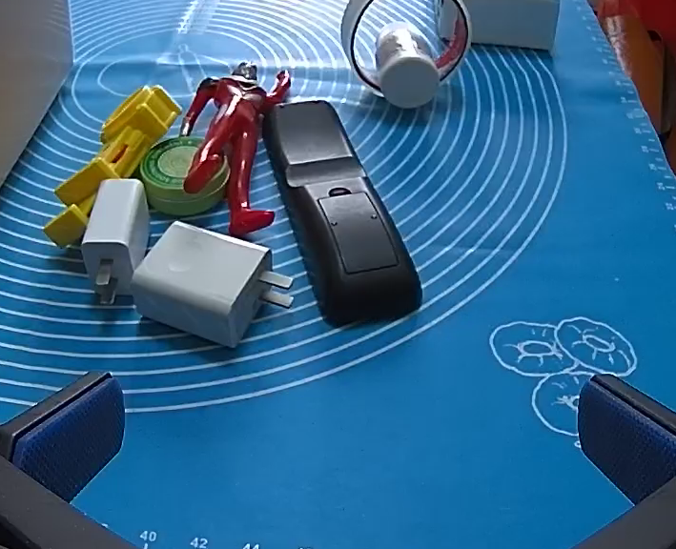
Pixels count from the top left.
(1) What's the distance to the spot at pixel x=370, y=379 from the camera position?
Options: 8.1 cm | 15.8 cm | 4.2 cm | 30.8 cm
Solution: 30.8 cm
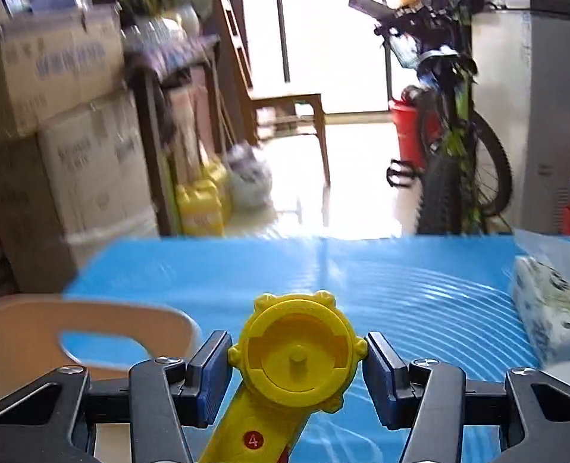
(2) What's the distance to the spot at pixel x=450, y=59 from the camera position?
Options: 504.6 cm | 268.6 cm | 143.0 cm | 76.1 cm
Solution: 76.1 cm
